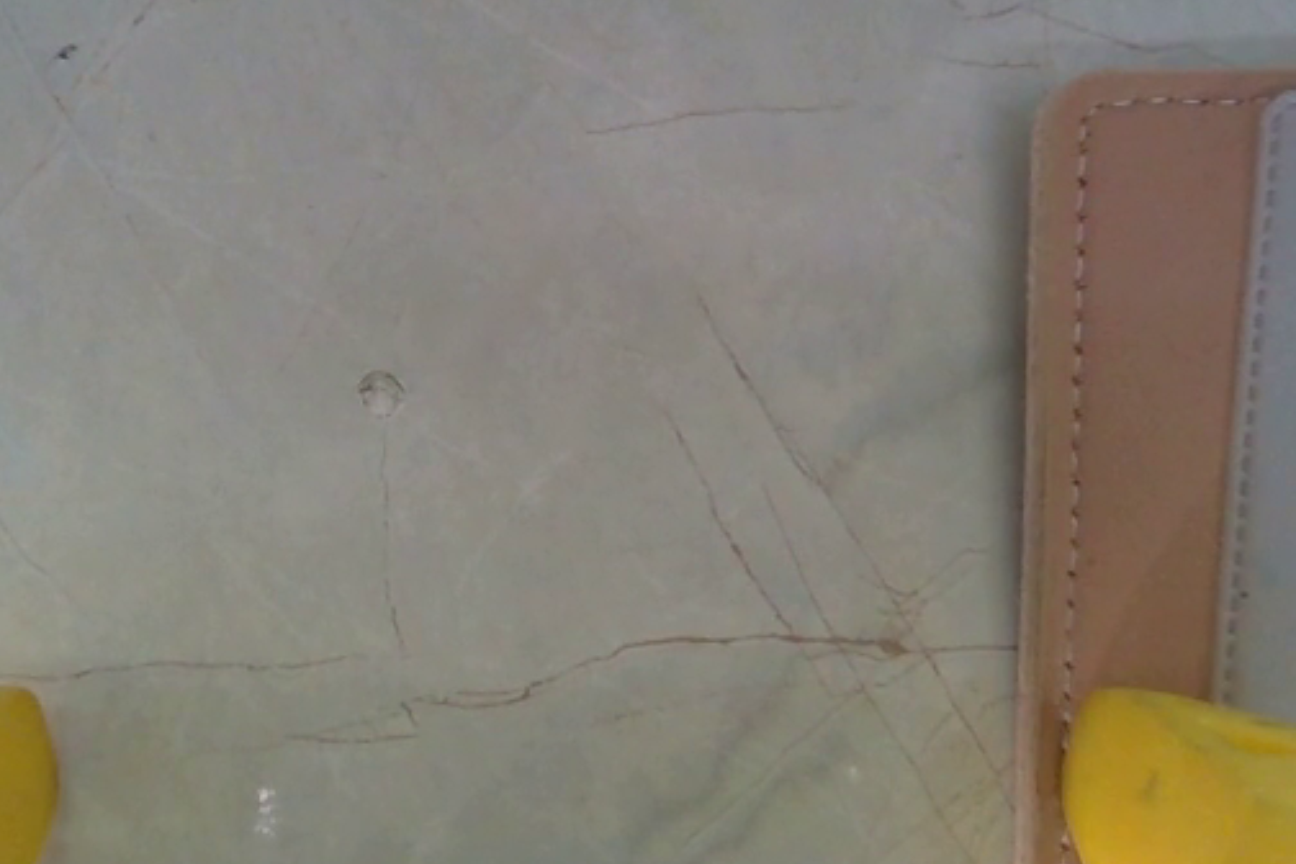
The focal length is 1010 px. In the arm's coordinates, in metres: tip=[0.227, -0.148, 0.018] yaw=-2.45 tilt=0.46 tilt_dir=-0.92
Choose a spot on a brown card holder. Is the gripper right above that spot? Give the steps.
Brown card holder: at (1145, 155)
Spot straight below the gripper: (558, 731)
Gap right in the picture ≈ 0.054 m
Gap up in the picture ≈ 0.054 m
Picture right, in the arm's axes = (cos(yaw), sin(yaw)) = (cos(-2.45), sin(-2.45)) = (-0.770, -0.638)
Picture up, in the arm's axes = (-sin(yaw), cos(yaw)) = (0.638, -0.770)
Move = gap right · picture right + gap up · picture up = 0.054 · (-0.770, -0.638) + 0.054 · (0.638, -0.770) = (-0.007, -0.076) m
Goal = tip + move = (0.227, -0.148) + (-0.007, -0.076) = (0.220, -0.224) m
Length of the move = √((-0.007)² + (-0.076)²) = 0.076 m
Lined up (within 0.02 m)? 0.076 ≥ 0.02, so no
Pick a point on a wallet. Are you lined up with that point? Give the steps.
Wallet: at (1209, 248)
Spot straight below the gripper: (558, 731)
Gap right in the picture ≈ 0.060 m
Gap up in the picture ≈ 0.045 m
Picture right, in the arm's axes = (cos(yaw), sin(yaw)) = (cos(-2.45), sin(-2.45)) = (-0.770, -0.638)
Picture up, in the arm's axes = (-sin(yaw), cos(yaw)) = (0.638, -0.770)
Move = gap right · picture right + gap up · picture up = 0.060 · (-0.770, -0.638) + 0.045 · (0.638, -0.770) = (-0.017, -0.073) m
Goal = tip + move = (0.227, -0.148) + (-0.017, -0.073) = (0.210, -0.221) m
Length of the move = √((-0.017)² + (-0.073)²) = 0.075 m
Lined up (within 0.02 m)? 0.075 ≥ 0.02, so no
